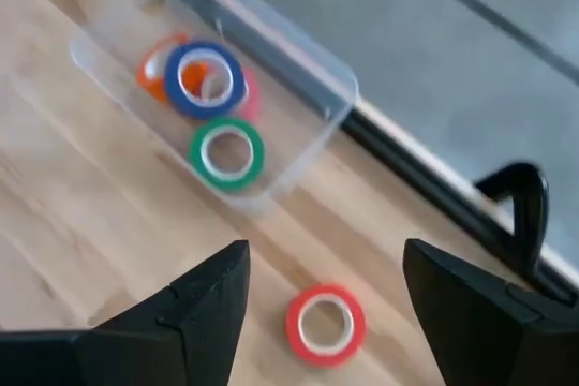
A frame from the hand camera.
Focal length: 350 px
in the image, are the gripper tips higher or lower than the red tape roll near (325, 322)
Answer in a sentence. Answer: The gripper tips are higher in the image.
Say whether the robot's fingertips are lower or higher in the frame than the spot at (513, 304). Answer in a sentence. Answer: The robot's fingertips are higher in the frame.
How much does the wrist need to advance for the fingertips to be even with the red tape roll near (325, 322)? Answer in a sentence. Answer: The red tape roll near (325, 322) is 12.8 centimeters ahead.
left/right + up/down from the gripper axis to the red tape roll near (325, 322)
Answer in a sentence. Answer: To center the red tape roll near (325, 322) on the tool axis, the gripper moves 1.0 centimeters to the right and 13.9 centimeters down.
